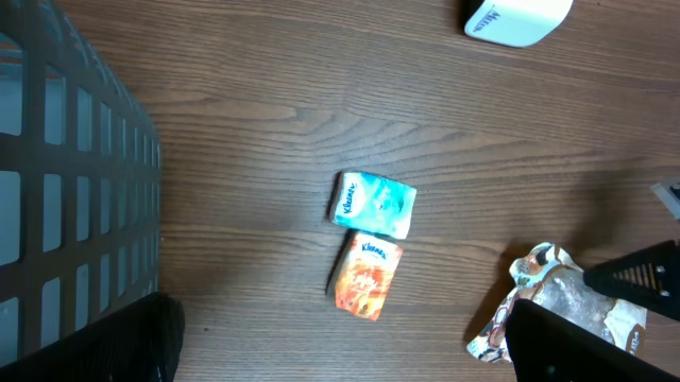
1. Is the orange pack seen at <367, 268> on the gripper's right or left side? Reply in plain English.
The side of the gripper that the orange pack seen at <367, 268> is on is the right.
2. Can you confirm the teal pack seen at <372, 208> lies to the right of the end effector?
yep
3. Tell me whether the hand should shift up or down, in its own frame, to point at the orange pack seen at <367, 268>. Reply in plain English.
For pointing at the orange pack seen at <367, 268>, the required vertical shift in the tool frame is down.
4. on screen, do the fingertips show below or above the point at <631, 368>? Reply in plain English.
In the image, the fingertips are above the point at <631, 368>.
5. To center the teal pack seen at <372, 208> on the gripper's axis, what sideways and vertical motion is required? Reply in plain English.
The in-plane displacement from the gripper axis to the teal pack seen at <372, 208> amounts to 1.1 inches right and 3.4 inches down.
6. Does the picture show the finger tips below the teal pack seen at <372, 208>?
Yep.
